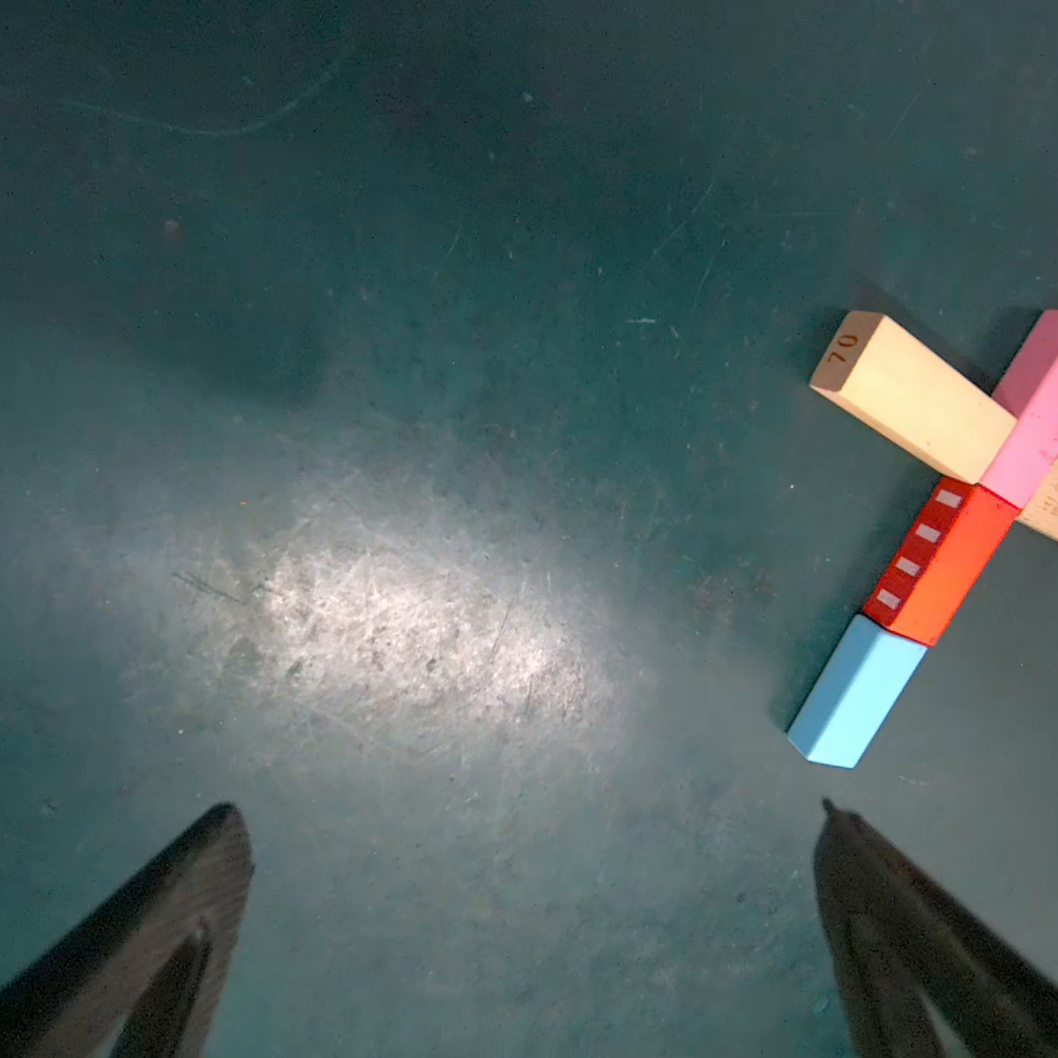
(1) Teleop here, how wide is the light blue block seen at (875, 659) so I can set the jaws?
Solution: 1 in
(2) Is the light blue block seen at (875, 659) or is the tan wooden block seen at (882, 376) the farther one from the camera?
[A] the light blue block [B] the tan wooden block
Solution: A
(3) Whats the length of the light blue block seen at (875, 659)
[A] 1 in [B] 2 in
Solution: B
